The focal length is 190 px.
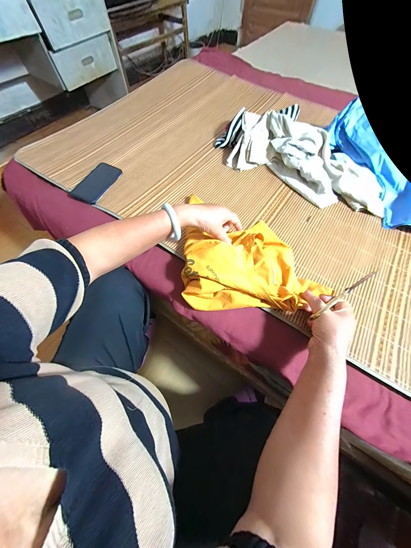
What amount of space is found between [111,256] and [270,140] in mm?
637

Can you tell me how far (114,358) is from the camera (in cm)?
43.1

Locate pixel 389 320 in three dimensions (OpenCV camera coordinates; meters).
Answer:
(0.402, 0.102, 0.410)

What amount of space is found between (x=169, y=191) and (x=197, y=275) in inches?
13.48

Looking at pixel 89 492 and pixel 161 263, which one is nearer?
pixel 89 492

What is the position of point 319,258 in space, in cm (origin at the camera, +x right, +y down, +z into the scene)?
(29.3, -3.9, 48.1)

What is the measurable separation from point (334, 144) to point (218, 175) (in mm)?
436

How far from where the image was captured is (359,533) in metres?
0.363

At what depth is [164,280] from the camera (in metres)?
0.447

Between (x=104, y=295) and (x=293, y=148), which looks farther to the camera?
(x=293, y=148)

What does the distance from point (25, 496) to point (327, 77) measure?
7.143 feet

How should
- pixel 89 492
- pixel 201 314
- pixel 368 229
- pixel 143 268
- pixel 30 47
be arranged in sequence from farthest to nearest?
pixel 30 47, pixel 368 229, pixel 143 268, pixel 201 314, pixel 89 492

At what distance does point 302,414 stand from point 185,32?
8.527ft

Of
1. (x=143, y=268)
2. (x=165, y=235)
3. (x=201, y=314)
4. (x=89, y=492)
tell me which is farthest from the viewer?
(x=143, y=268)

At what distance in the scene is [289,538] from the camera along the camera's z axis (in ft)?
0.638

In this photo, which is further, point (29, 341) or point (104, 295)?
point (104, 295)

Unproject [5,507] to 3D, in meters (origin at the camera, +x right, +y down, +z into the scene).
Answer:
(-0.148, 0.173, 0.139)

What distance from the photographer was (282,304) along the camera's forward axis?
385 mm

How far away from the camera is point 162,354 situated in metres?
0.799

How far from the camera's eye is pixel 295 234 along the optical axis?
1.694 feet

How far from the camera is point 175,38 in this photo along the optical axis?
167.3cm

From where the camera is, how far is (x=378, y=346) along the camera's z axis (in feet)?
1.243

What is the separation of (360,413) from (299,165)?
24.21 inches
